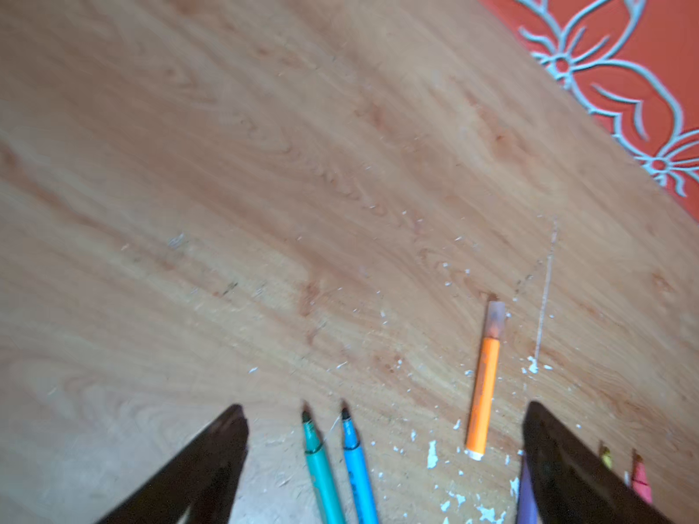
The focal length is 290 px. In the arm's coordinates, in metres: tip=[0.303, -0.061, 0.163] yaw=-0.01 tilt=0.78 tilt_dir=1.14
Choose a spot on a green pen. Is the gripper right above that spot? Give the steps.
Green pen: at (315, 452)
Spot straight below the gripper: (305, 365)
Offset right in the picture ≈ 0.009 m
Offset up in the picture ≈ -0.055 m
Picture right, in the arm's axes = (cos(yaw), sin(yaw)) = (cos(-0.01), sin(-0.01)) = (1.000, -0.010)
Picture up, in the arm's axes = (-sin(yaw), cos(yaw)) = (0.010, 1.000)
Move = offset right × picture right + offset up × picture up = 0.009 × (1.000, -0.010) + (-0.055) × (0.010, 1.000) = (0.008, -0.055) m
Target = tip + move = (0.303, -0.061) + (0.008, -0.055) = (0.311, -0.116) m
Distance to move = √(0.008² + (-0.055)²) = 0.056 m
Lined up (within 0.02 m)? 0.056 ≥ 0.02, so no
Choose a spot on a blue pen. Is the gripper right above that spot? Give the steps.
Blue pen: at (353, 452)
Spot straight below the gripper: (305, 365)
Offset right in the picture ≈ 0.037 m
Offset up in the picture ≈ -0.059 m
Picture right, in the arm's axes = (cos(yaw), sin(yaw)) = (cos(-0.01), sin(-0.01)) = (1.000, -0.010)
Picture up, in the arm's axes = (-sin(yaw), cos(yaw)) = (0.010, 1.000)
Move = offset right × picture right + offset up × picture up = 0.037 × (1.000, -0.010) + (-0.059) × (0.010, 1.000) = (0.036, -0.059) m
Target = tip + move = (0.303, -0.061) + (0.036, -0.059) = (0.339, -0.120) m
Distance to move = √(0.036² + (-0.059)²) = 0.069 m
Lined up (within 0.02 m)? 0.069 ≥ 0.02, so no
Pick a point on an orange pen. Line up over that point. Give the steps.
Orange pen: at (496, 311)
Spot straight below the gripper: (305, 365)
Offset right in the picture ≈ 0.184 m
Offset up in the picture ≈ 0.039 m
Picture right, in the arm's axes = (cos(yaw), sin(yaw)) = (cos(-0.01), sin(-0.01)) = (1.000, -0.010)
Picture up, in the arm's axes = (-sin(yaw), cos(yaw)) = (0.010, 1.000)
Move = offset right × picture right + offset up × picture up = 0.184 × (1.000, -0.010) + 0.039 × (0.010, 1.000) = (0.184, 0.037) m
Target = tip + move = (0.303, -0.061) + (0.184, 0.037) = (0.487, -0.024) m
Distance to move = √(0.184² + 0.037²) = 0.188 m
Lined up before moving (within 0.02 m)? 0.188 ≥ 0.02, so no
